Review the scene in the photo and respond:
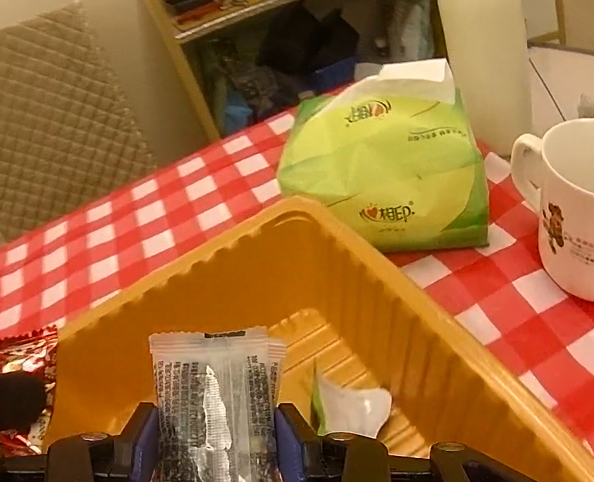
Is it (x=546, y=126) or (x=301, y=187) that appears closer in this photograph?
(x=301, y=187)

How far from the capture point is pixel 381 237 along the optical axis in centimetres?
32.0

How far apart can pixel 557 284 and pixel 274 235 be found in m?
0.182

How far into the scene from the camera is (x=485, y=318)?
284mm

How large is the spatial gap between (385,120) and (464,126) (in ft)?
0.163

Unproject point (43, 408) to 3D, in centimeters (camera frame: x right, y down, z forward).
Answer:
(-8.8, 5.8, 15.1)

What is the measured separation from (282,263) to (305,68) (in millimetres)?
945

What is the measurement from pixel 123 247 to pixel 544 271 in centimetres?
35.6

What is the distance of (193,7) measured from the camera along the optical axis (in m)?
0.931

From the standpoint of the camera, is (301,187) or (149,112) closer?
(301,187)

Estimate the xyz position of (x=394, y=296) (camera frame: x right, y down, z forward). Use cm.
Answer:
(4.7, 2.6, 23.6)

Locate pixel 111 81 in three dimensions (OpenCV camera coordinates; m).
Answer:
(-0.388, -0.355, 0.993)

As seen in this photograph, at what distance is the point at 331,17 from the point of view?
116.0cm

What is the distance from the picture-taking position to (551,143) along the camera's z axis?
267 millimetres

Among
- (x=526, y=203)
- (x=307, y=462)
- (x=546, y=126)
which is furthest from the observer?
(x=546, y=126)

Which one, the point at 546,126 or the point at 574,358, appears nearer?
the point at 574,358

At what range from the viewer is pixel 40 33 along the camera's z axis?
89.8 cm

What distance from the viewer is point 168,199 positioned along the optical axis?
0.489 m

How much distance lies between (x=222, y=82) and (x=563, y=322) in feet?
3.274

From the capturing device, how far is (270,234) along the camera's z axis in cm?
30.9

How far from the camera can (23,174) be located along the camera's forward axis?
1008 mm

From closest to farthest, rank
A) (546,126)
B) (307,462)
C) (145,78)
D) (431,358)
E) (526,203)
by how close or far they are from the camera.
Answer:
1. (307,462)
2. (431,358)
3. (526,203)
4. (546,126)
5. (145,78)

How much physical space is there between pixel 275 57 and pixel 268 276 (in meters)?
1.001
